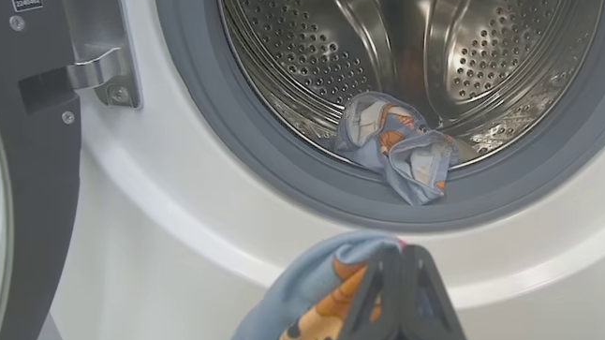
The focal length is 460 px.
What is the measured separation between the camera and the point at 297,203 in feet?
1.162

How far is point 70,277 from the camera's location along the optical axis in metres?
0.398

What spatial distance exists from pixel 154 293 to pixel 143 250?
1.83 inches

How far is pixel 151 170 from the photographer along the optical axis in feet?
1.146

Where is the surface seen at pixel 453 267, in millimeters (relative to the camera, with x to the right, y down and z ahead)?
(126, 83, 366)

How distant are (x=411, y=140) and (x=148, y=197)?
198 millimetres

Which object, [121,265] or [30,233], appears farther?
[121,265]

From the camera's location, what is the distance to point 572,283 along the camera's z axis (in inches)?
13.32

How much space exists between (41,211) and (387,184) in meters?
0.224

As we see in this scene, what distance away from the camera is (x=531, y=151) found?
322mm

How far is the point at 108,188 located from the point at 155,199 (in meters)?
0.030

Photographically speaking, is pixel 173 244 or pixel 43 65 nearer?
pixel 43 65

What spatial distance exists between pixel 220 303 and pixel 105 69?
0.651 ft

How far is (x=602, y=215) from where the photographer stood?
316 mm

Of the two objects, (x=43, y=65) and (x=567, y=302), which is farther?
(x=567, y=302)

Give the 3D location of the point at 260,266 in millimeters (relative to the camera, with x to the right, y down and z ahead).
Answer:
(-31, 78, 381)

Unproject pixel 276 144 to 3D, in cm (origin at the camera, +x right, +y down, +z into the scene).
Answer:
(-1.7, -1.7, 33.5)

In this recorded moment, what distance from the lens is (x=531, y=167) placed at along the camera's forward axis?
31.4cm

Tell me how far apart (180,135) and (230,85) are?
51mm

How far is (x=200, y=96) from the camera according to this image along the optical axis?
0.316 metres

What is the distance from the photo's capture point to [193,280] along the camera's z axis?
0.382m
